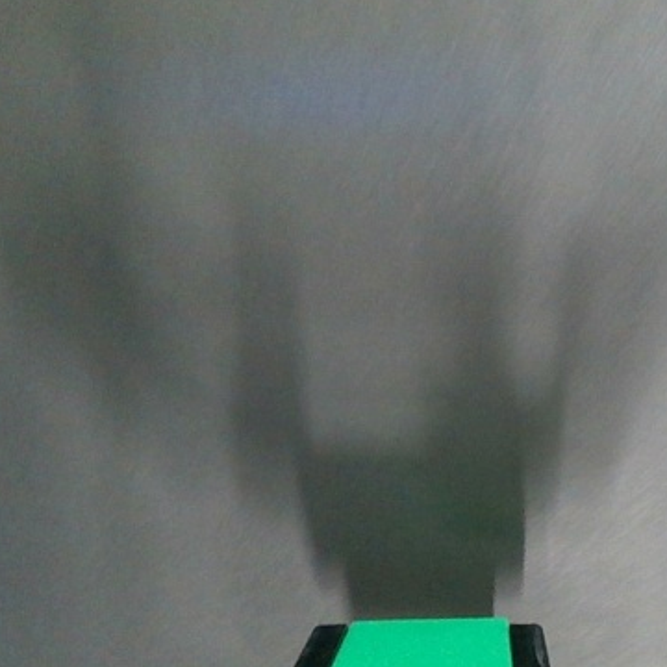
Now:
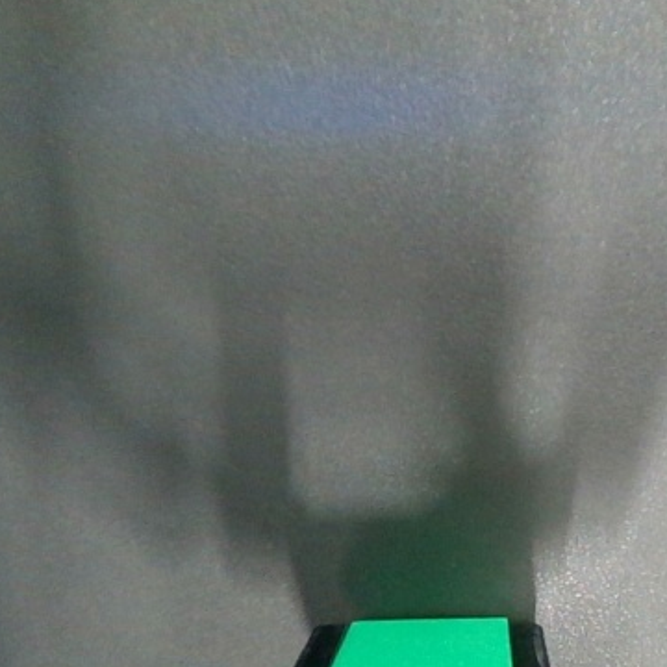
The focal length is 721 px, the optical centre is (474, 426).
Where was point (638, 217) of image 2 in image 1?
[549, 527]
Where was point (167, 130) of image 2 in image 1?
[205, 477]
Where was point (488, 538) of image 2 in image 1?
out of view
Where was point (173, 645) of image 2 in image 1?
out of view
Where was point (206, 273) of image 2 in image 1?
[234, 566]
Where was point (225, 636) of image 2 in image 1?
out of view
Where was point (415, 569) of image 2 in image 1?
out of view
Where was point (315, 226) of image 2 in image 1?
[312, 536]
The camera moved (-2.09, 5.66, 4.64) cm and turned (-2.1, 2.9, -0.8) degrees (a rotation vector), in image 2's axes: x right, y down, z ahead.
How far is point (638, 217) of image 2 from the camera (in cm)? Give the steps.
In image 1: (549, 527)
Lens distortion: small
Corrected for the turn = (549, 527) rotated by (2.1, -2.9, 0.8) degrees = (511, 501)
Parallax in y = 501 - 217 = 284 px
Pixels from centre = 501 - 426 = 75 px
Depth = (focal length · move down - pixels from centre · move ahead) / parallax = (721 · 5.66 - 75 · 4.64) / 284 = (4080.86 - 348) / 284 = 3732.86 / 284 = 13.1 cm
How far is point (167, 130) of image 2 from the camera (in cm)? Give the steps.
In image 1: (205, 477)
Lens distortion: small
Corrected for the turn = (205, 477) rotated by (2.1, -2.9, 0.8) degrees = (163, 447)
Parallax in y = 447 - 130 = 317 px
Pixels from centre = 447 - 426 = 21 px
Depth = (focal length · move down - pixels from centre · move ahead) / parallax = (721 · 5.66 - 21 · 4.64) / 317 = (4080.86 - 97.44) / 317 = 3983.42 / 317 = 12.6 cm
